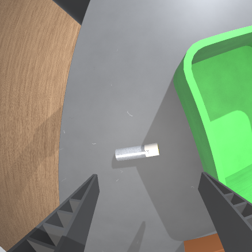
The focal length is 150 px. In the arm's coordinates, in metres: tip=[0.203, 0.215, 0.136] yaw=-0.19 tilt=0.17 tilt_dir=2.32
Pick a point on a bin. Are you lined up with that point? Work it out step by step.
Bin: pixel (248, 108)
Spot straight below the gripper: (153, 152)
Gap right in the picture: about 0.121 m
Gap up in the picture: about 0.050 m
Picture right, in the arm's axes = (cos(yaw), sin(yaw)) = (cos(-0.19), sin(-0.19)) = (0.982, -0.189)
Picture up, in the arm's axes = (-sin(yaw), cos(yaw)) = (0.189, 0.982)
Move = gap right * picture right + gap up * picture up = 0.121 * (0.982, -0.189) + 0.050 * (0.189, 0.982) = (0.128, 0.026) m
Goal = tip + move = (0.203, 0.215) + (0.128, 0.026) = (0.331, 0.241) m
Length of the move = sqrt(0.128^2 + 0.026^2) = 0.131 m
Lined up (within 0.02 m)? 0.131 >= 0.02, so no
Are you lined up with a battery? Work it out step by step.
Battery: pixel (137, 152)
Spot straight below the gripper: (153, 152)
Gap right in the picture: about -0.018 m
Gap up in the picture: about -0.001 m
Picture right, in the arm's axes = (cos(yaw), sin(yaw)) = (cos(-0.19), sin(-0.19)) = (0.982, -0.189)
Picture up, in the arm's axes = (-sin(yaw), cos(yaw)) = (0.189, 0.982)
Move = gap right * picture right + gap up * picture up = -0.018 * (0.982, -0.189) + (-0.001) * (0.189, 0.982) = (-0.018, 0.002) m
Goal = tip + move = (0.203, 0.215) + (-0.018, 0.002) = (0.185, 0.217) m
Length of the move = sqrt((-0.018)^2 + 0.002^2) = 0.018 m
Lined up (within 0.02 m)? 0.018 < 0.02, so yes
